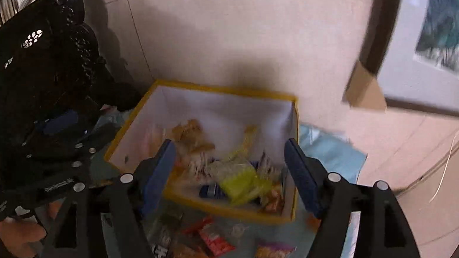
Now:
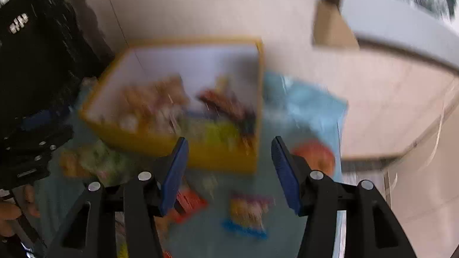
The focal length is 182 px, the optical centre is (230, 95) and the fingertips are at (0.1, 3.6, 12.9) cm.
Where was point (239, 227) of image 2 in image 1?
out of view
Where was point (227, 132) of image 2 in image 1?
[256, 183]
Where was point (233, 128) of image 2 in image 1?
[262, 180]
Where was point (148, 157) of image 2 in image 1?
[175, 205]
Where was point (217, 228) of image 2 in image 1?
out of view
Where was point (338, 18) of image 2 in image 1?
[374, 82]
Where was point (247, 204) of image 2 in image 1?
[271, 250]
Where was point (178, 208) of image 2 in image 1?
[208, 251]
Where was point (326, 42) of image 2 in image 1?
[358, 104]
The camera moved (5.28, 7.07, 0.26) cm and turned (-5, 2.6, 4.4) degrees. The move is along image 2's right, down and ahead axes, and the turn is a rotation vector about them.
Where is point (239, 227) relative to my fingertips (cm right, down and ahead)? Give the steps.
Match in image 1: out of view, so can't triangulate
Depth ≈ 21.2 cm
Right of the camera ≈ 1.2 cm
Down from the camera ≈ 19.2 cm
Offset = (right, down, depth) - fingertips = (1.2, 19.2, 21.2) - (0.1, 3.6, 12.9) = (1.1, 15.6, 8.3) cm
If I closed now, would that point be between the fingertips? no
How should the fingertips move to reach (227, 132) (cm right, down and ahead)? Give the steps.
Match in image 1: (256, 183)
Lens distortion: too large to triangulate
Depth ≈ 30.7 cm
Right of the camera ≈ -0.6 cm
Down from the camera ≈ 6.4 cm
Offset = (right, down, depth) - fingertips = (-0.6, 6.4, 30.7) - (0.1, 3.6, 12.9) = (-0.7, 2.8, 17.8) cm
If I closed now, would that point be between the fingertips? no
